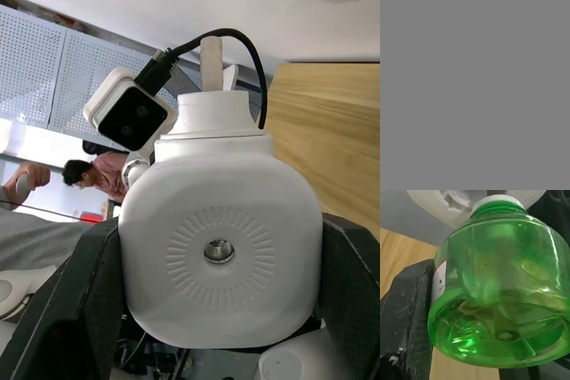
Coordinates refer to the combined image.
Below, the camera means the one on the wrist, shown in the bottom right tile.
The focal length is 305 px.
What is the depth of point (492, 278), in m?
0.068
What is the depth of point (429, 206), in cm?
12.5
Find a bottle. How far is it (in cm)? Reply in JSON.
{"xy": [501, 291], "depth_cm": 6.6}
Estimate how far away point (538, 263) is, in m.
0.073
